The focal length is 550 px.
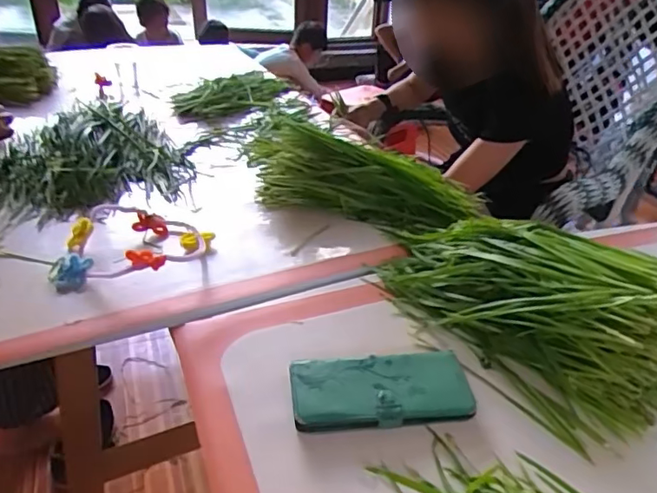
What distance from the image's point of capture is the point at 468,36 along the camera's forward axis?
1.306 m

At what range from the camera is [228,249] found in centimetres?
84.9

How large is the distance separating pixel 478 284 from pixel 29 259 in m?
0.527

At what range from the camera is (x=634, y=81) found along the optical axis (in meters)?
1.385

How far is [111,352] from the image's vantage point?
152.5 centimetres

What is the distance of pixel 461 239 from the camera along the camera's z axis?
2.141 ft

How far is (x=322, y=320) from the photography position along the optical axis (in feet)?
1.982

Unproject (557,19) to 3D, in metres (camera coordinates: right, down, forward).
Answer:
(0.606, -0.600, 1.467)

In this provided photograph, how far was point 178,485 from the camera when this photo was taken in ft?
3.926

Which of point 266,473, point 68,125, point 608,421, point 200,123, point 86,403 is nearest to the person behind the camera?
point 266,473

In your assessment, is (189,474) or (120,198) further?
(189,474)

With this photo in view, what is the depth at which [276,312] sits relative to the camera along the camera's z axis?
2.012 ft

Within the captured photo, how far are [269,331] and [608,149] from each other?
120.8 cm

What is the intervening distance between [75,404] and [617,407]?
2.185 feet

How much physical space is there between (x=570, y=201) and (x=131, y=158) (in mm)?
817

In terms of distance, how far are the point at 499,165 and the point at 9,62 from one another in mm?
1034

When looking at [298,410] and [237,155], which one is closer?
[298,410]

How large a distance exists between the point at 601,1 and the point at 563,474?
1.324 m

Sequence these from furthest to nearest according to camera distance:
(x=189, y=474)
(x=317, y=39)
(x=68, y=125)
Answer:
1. (x=317, y=39)
2. (x=189, y=474)
3. (x=68, y=125)

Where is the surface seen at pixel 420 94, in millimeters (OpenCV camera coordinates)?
(241, -399, 1453)

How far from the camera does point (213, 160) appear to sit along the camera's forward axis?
0.942 m

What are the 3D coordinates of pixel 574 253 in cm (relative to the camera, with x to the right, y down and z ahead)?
(23.7, 0.7, 53.6)

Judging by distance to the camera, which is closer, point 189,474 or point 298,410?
point 298,410
